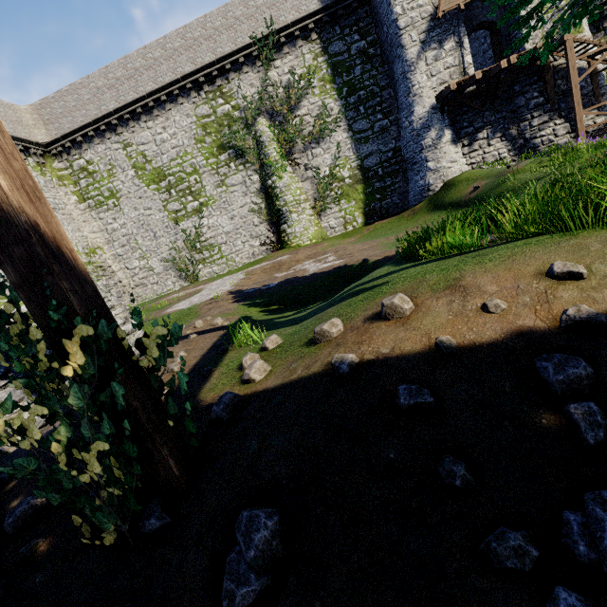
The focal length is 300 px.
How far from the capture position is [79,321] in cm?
171

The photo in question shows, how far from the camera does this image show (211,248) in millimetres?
24156

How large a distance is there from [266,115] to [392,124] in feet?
29.3

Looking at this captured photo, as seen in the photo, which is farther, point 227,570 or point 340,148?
point 340,148

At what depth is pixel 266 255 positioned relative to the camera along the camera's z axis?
73.9 ft

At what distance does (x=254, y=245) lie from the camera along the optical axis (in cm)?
2397

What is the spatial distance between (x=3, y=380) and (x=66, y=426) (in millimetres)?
6652

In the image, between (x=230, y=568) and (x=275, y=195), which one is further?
(x=275, y=195)

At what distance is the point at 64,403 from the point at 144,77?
26.4 m

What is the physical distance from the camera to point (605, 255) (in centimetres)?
239

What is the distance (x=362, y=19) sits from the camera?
19828 mm

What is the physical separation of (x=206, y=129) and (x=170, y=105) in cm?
286

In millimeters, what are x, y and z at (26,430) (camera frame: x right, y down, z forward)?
(-1832, 836, 2004)

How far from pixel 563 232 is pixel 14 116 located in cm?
3053

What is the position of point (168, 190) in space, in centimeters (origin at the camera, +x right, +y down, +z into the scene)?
(-1028, -862, 2308)

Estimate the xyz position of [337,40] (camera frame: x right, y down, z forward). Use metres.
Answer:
(2.24, -17.49, 20.17)

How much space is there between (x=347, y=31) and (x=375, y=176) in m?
9.22

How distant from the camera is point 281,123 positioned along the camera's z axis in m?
21.6

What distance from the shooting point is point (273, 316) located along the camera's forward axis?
855 cm

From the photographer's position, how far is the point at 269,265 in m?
18.7

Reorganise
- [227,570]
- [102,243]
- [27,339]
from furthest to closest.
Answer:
[102,243], [27,339], [227,570]

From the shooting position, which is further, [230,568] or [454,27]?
[454,27]

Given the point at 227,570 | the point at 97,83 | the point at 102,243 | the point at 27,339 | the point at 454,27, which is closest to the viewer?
the point at 227,570
